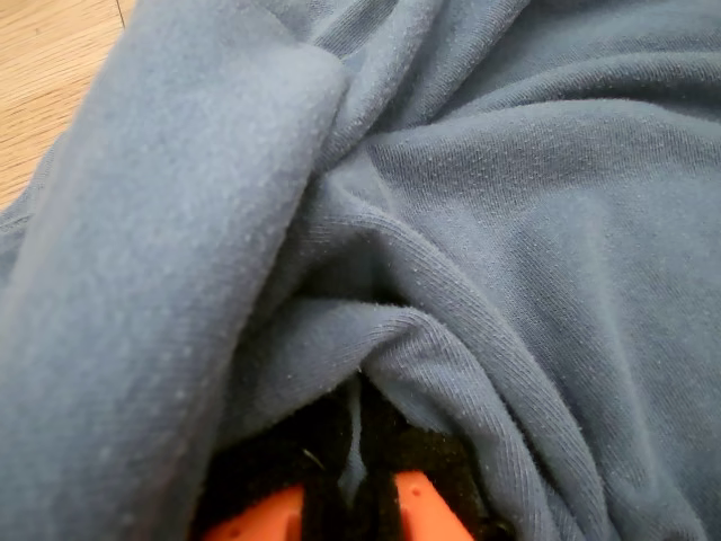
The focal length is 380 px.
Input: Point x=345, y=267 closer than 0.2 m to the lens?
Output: yep
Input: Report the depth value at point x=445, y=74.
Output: 0.114 m
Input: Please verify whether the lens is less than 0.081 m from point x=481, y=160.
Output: nope
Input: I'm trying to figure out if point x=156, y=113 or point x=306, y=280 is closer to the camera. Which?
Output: point x=156, y=113
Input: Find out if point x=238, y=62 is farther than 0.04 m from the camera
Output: yep
